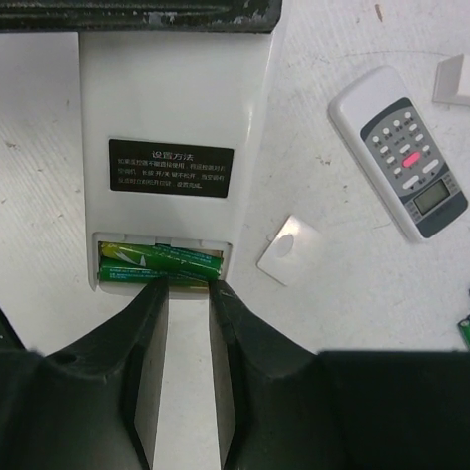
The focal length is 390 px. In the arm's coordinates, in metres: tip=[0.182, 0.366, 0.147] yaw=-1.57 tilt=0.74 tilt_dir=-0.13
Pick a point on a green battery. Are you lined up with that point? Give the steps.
Green battery: at (189, 263)
Where the gripper would land if it went straight down: (185, 284)
Offset right in the image ≈ 0.001 m
Offset up in the image ≈ 0.009 m
Image right, in the arm's axes = (cos(yaw), sin(yaw)) = (cos(-1.57), sin(-1.57)) = (0.001, -1.000)
Image up, in the arm's axes = (-sin(yaw), cos(yaw)) = (1.000, 0.001)
Move = offset right × image right + offset up × image up = 0.001 × (0.001, -1.000) + 0.009 × (1.000, 0.001) = (0.009, -0.001) m
Goal = tip + move = (0.182, 0.366) + (0.009, -0.001) = (0.191, 0.365) m
Distance to move = √(0.009² + (-0.001)²) = 0.009 m
Lined up (within 0.02 m)? 0.009 < 0.02, so yes
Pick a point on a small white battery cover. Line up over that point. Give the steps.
Small white battery cover: at (294, 251)
Where the gripper would land if it went straight down: (185, 284)
Offset right in the image ≈ 0.097 m
Offset up in the image ≈ -0.012 m (measured parallel to the ground, though from here the point appears above the landing spot)
Image right, in the arm's axes = (cos(yaw), sin(yaw)) = (cos(-1.57), sin(-1.57)) = (0.001, -1.000)
Image up, in the arm's axes = (-sin(yaw), cos(yaw)) = (1.000, 0.001)
Move = offset right × image right + offset up × image up = 0.097 × (0.001, -1.000) + (-0.012) × (1.000, 0.001) = (-0.012, -0.097) m
Goal = tip + move = (0.182, 0.366) + (-0.012, -0.097) = (0.170, 0.269) m
Distance to move = √((-0.012)² + (-0.097)²) = 0.098 m
Lined up already (within 0.02 m)? 0.098 ≥ 0.02, so no
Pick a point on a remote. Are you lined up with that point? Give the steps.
Remote: at (377, 119)
Where the gripper would land if it went straight down: (185, 284)
Offset right in the image ≈ 0.150 m
Offset up in the image ≈ 0.085 m
Image right, in the arm's axes = (cos(yaw), sin(yaw)) = (cos(-1.57), sin(-1.57)) = (0.001, -1.000)
Image up, in the arm's axes = (-sin(yaw), cos(yaw)) = (1.000, 0.001)
Move = offset right × image right + offset up × image up = 0.150 × (0.001, -1.000) + 0.085 × (1.000, 0.001) = (0.085, -0.150) m
Goal = tip + move = (0.182, 0.366) + (0.085, -0.150) = (0.267, 0.216) m
Distance to move = √(0.085² + (-0.150)²) = 0.172 m
Lined up (within 0.02 m)? 0.172 ≥ 0.02, so no
